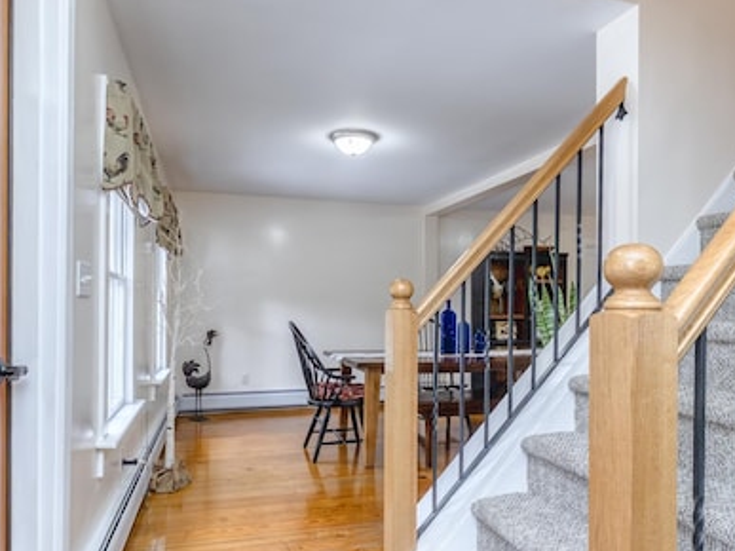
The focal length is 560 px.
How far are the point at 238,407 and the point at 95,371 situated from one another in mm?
3858

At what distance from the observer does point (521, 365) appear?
12.8ft

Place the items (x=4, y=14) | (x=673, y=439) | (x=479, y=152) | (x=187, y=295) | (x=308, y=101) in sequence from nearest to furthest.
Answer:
(x=673, y=439) → (x=4, y=14) → (x=308, y=101) → (x=479, y=152) → (x=187, y=295)

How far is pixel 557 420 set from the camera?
196 centimetres

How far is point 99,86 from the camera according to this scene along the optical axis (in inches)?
81.9

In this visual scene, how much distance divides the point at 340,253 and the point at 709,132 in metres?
4.33

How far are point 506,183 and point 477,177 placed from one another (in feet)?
1.12

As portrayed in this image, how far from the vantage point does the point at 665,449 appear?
2.62 ft

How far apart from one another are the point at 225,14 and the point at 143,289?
75.8 inches

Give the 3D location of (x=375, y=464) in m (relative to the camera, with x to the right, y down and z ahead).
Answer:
(0.05, 1.28, 3.72)

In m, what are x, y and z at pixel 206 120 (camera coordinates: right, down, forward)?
(-1.02, -0.98, 3.68)

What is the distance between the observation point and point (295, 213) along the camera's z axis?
620cm

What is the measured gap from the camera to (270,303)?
606cm

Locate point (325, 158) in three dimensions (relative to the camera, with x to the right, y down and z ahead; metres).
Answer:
(-0.33, -0.92, 4.55)

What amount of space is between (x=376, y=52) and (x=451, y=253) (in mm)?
4439

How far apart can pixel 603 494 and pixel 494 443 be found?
1.17 metres

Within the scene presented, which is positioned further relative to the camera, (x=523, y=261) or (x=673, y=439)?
(x=523, y=261)

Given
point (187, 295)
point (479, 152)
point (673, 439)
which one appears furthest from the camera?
point (187, 295)

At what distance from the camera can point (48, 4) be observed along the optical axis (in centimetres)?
159

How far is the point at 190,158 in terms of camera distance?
15.0ft

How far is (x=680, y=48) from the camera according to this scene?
2.33 metres

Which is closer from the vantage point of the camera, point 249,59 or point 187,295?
point 249,59

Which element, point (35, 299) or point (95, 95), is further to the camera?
point (95, 95)
